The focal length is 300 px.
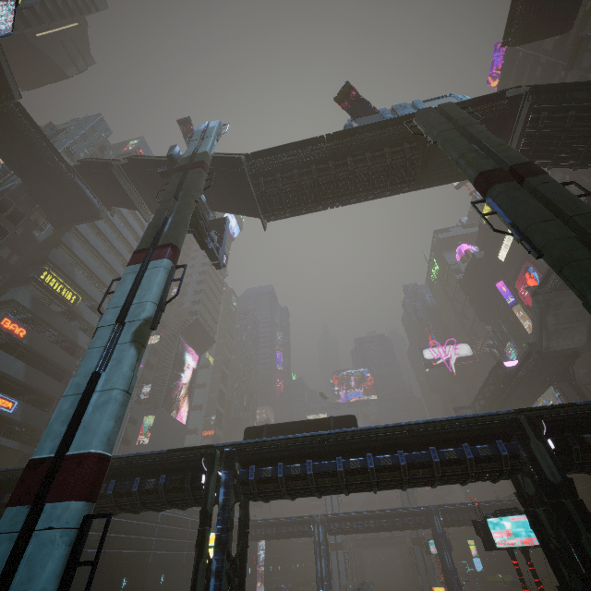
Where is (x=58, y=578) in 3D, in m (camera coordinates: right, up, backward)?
(-5.16, -6.17, -6.44)

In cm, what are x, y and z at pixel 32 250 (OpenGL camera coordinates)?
(-2953, 503, -3322)

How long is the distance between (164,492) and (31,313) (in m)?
26.2

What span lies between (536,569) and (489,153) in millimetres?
54203

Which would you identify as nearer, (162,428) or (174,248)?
(174,248)

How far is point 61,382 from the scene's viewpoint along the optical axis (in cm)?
3095

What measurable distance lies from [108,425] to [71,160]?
44.5m

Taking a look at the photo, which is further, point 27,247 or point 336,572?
point 336,572

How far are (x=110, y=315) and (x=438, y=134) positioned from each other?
17467 millimetres

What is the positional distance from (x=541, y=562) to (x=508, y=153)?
52.2 m

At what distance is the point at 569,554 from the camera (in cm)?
1050

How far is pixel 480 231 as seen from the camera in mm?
58281

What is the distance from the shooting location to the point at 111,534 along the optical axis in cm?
2241

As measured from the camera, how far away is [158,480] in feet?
46.6

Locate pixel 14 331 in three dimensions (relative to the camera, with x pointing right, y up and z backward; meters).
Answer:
(-25.77, -3.26, -27.08)

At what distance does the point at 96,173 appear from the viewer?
96.3 feet

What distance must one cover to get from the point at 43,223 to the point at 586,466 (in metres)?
50.4

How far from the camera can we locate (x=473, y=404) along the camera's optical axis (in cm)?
5131

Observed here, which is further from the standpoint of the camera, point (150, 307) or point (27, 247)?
point (27, 247)

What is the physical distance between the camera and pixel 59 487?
746 cm

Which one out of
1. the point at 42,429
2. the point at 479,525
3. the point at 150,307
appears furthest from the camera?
the point at 42,429

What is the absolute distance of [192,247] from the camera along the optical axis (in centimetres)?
7612

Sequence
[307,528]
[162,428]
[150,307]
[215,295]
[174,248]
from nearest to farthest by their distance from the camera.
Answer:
[150,307] < [174,248] < [307,528] < [162,428] < [215,295]
